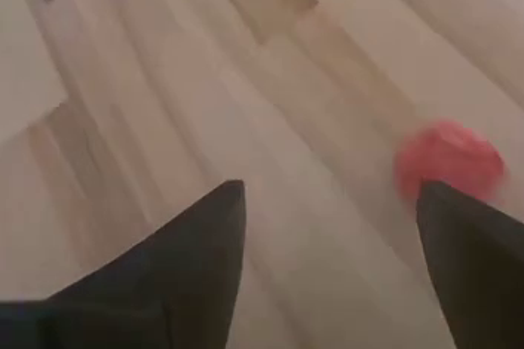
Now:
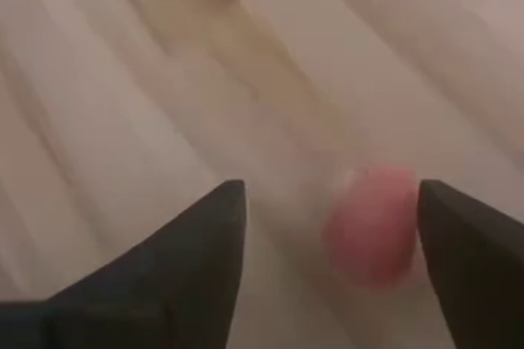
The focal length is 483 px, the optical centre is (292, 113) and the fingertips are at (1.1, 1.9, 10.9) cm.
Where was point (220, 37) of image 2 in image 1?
[304, 33]
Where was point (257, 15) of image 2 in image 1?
[335, 16]
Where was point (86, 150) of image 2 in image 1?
[201, 119]
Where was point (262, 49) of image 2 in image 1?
[337, 42]
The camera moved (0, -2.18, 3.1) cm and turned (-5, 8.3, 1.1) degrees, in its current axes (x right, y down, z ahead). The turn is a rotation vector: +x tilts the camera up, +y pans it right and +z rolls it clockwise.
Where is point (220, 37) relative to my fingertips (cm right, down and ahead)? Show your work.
In image 1: (304, 33)
Lens distortion: small
With the camera's turn undone = (304, 33) rotated by (5, -8.3, -1.1) degrees = (231, -11)
Parallax in y = -11 - 37 = -48 px
Pixels from centre = -11 - 113 = -124 px
Depth = (focal length * move down - pixels from centre * move ahead) / parallax = (483 * (-2.18) - (-124) * 3.1) / (-48) = (-1052.94 - (-384.4)) / (-48) = -668.54 / (-48) = 13.9 cm
Right of the camera = (x - centre x) * depth / focal length = (220 - 292) * 13.9 / 483 = -2.1 cm
Down from the camera = (y - centre y) * depth / focal length = (37 - 113) * 13.9 / 483 = -2.2 cm
From the fingertips = (right, down, depth) - fingertips = (-2.1, -2.2, 13.9) - (1.1, 1.9, 10.9) = (-3.2, -4.1, 3.0) cm
Between the fingers? no
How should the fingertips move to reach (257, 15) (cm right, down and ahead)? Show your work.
In image 1: (335, 16)
Lens distortion: small
With the camera's turn undone = (335, 16) rotated by (5, -8.3, -1.1) degrees = (263, -29)
Parallax in y = -29 - 15 = -44 px
Pixels from centre = -29 - 113 = -142 px
Depth = (focal length * move down - pixels from centre * move ahead) / parallax = (483 * (-2.18) - (-142) * 3.1) / (-44) = (-1052.94 - (-440.2)) / (-44) = -612.74 / (-44) = 13.9 cm
Right of the camera = (x - centre x) * depth / focal length = (257 - 292) * 13.9 / 483 = -1.0 cm
Down from the camera = (y - centre y) * depth / focal length = (15 - 113) * 13.9 / 483 = -2.8 cm
From the fingertips = (right, down, depth) - fingertips = (-1.0, -2.8, 13.9) - (1.1, 1.9, 10.9) = (-2.1, -4.7, 3.0) cm
Between the fingers? no
